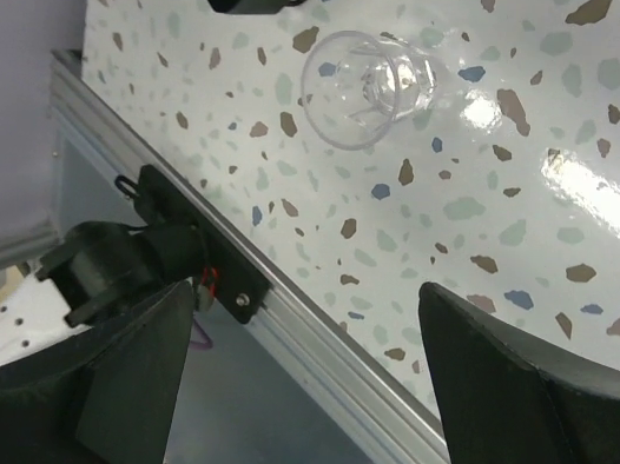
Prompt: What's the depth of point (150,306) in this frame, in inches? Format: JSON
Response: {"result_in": 4.6}

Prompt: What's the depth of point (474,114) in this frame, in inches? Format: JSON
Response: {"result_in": 11.3}

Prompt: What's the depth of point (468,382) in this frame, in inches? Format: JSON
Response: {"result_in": 4.1}

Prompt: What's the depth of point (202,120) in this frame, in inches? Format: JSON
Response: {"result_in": 17.3}

